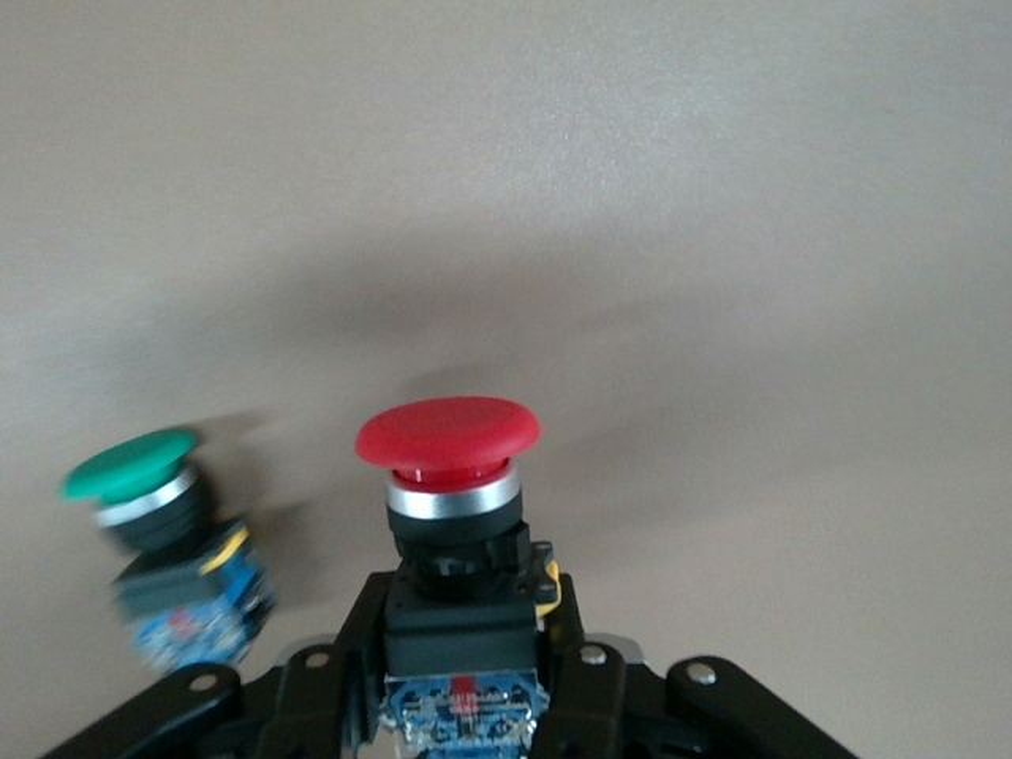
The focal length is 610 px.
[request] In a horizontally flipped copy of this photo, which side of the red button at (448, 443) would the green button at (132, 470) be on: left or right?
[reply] right
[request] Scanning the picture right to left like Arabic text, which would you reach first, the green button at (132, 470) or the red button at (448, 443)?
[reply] the red button
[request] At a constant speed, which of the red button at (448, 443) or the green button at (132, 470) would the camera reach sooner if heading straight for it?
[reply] the red button
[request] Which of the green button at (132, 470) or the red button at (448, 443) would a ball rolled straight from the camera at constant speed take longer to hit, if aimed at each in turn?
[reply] the green button
